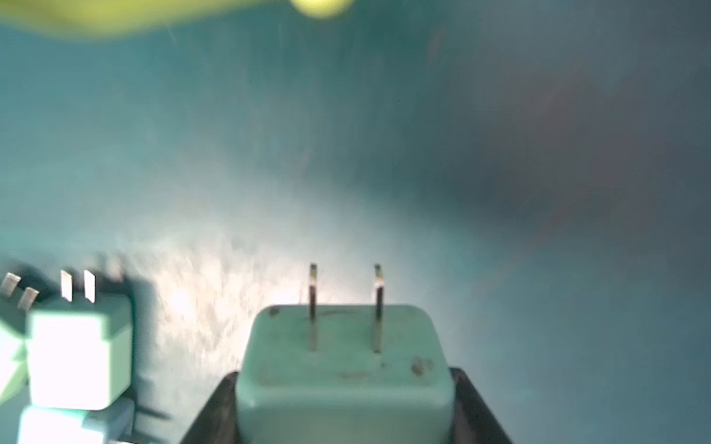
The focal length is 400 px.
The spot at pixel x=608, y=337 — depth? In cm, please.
21.4 centimetres
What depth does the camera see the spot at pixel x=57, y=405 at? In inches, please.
7.6 inches
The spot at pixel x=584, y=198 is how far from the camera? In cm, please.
20.8 centimetres
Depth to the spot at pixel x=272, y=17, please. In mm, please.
201 millimetres
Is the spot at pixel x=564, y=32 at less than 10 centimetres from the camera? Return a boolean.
false
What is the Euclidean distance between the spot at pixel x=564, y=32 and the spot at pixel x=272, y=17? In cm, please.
15.1 centimetres
